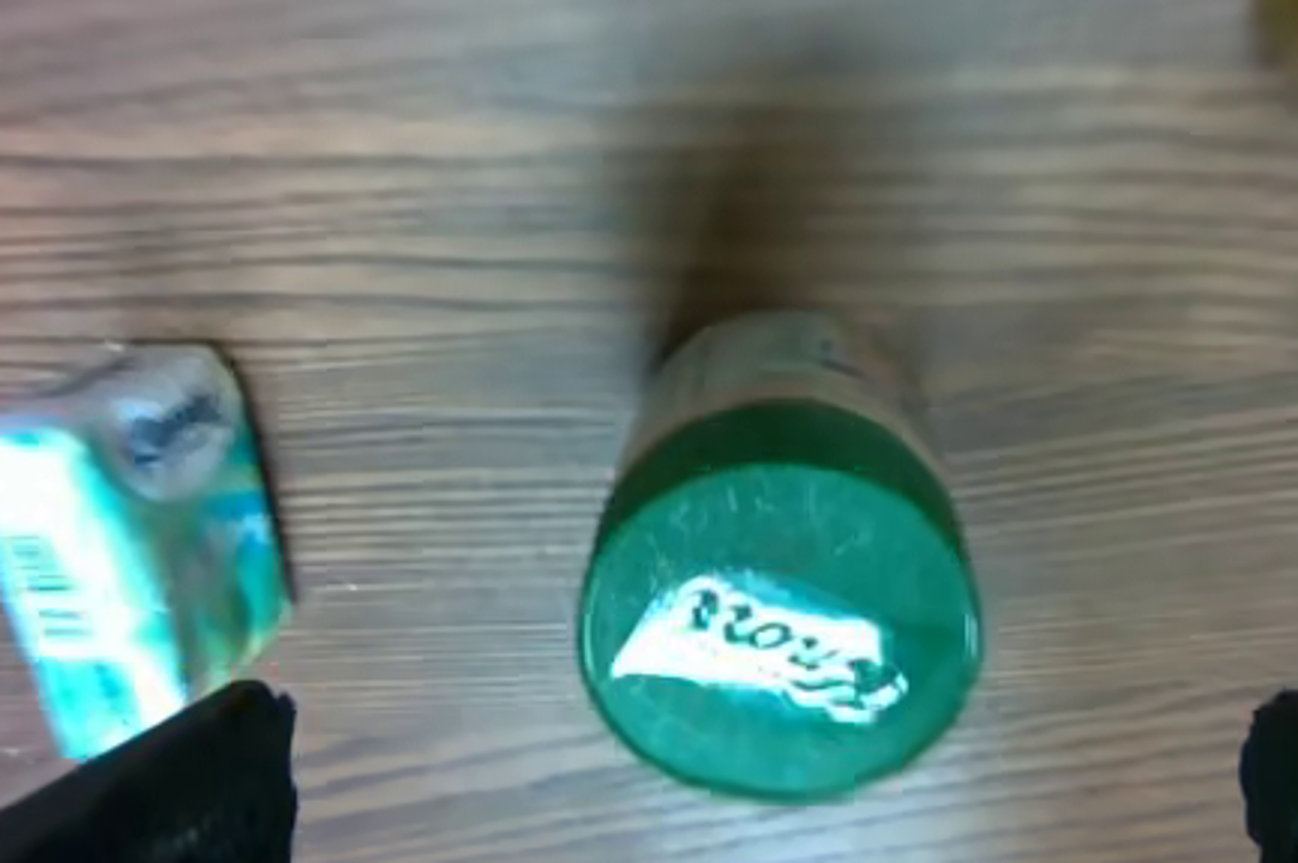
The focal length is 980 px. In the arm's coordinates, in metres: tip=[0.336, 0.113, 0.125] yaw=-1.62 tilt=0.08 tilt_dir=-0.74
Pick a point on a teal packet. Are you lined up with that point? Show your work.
Teal packet: at (109, 480)
Spot straight below the gripper: (782, 511)
Error right in the image ≈ -0.126 m
Error up in the image ≈ -0.017 m, after correcting for the viewing angle (in raw pixels, the point is above the landing spot)
Image right, in the arm's axes = (cos(yaw), sin(yaw)) = (cos(-1.62), sin(-1.62)) = (-0.049, -0.999)
Image up, in the arm's axes = (-sin(yaw), cos(yaw)) = (0.999, -0.049)
Move = error right · image right + error up · image up = -0.126 · (-0.049, -0.999) + (-0.017) · (0.999, -0.049) = (-0.011, 0.127) m
Target = tip + move = (0.336, 0.113) + (-0.011, 0.127) = (0.325, 0.240) m
Length of the move = √((-0.011)² + 0.127²) = 0.127 m
Lined up (within 0.02 m)? 0.127 ≥ 0.02, so no
